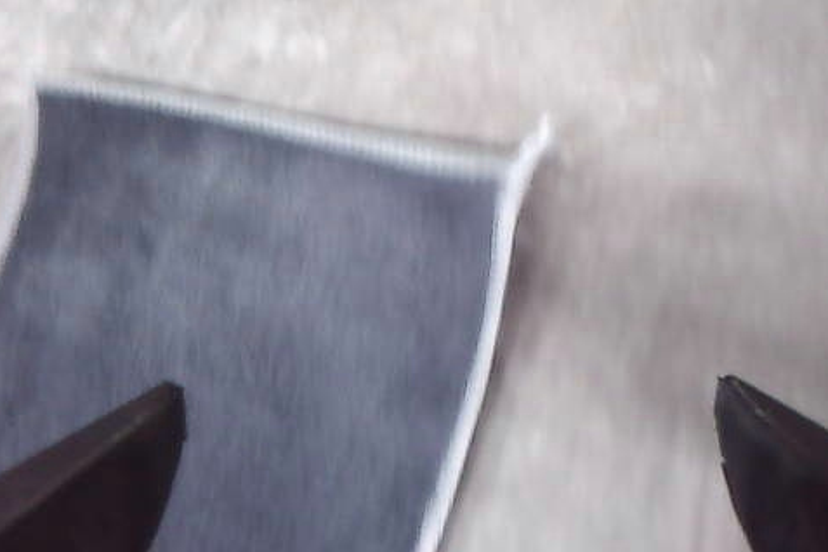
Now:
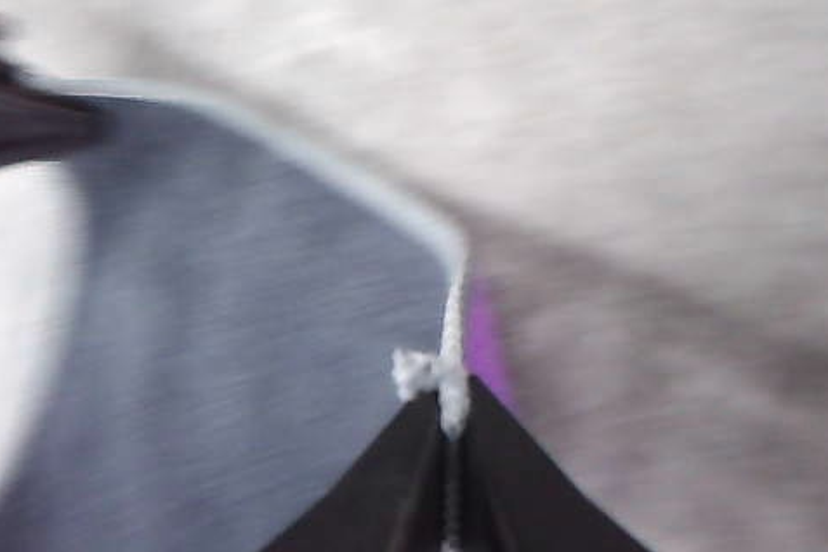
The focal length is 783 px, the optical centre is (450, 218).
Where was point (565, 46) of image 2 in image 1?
[444, 30]
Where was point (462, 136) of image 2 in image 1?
[377, 92]
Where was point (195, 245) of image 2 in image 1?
[140, 213]
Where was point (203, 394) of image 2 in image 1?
[154, 320]
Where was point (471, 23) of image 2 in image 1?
[379, 25]
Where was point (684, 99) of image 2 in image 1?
[518, 47]
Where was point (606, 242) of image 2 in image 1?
[478, 130]
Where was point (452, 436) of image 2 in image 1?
on the gripper
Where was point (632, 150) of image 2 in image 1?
[490, 78]
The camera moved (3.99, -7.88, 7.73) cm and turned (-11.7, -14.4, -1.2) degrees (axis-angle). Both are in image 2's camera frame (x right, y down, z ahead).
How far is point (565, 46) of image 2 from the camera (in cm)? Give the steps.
In image 1: (444, 30)
Lens distortion: small
Corrected for the turn = (444, 30) rotated by (11.7, 14.4, 1.2) degrees = (659, -159)
Parallax in y = -159 - 46 = -205 px
Pixels from centre = -159 - 218 = -377 px
Depth = (focal length * move down - pixels from centre * move ahead) / parallax = (783 * (-7.88) - (-377) * 7.73) / (-205) = (-6170.04 - (-2914.21)) / (-205) = -3255.83 / (-205) = 15.9 cm
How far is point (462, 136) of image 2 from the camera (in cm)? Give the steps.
In image 1: (377, 92)
Lens distortion: small
Corrected for the turn = (377, 92) rotated by (11.7, 14.4, 1.2) degrees = (582, -82)
Parallax in y = -82 - 136 = -218 px
Pixels from centre = -82 - 218 = -300 px
Depth = (focal length * move down - pixels from centre * move ahead) / parallax = (783 * (-7.88) - (-300) * 7.73) / (-218) = (-6170.04 - (-2319)) / (-218) = -3851.04 / (-218) = 17.7 cm
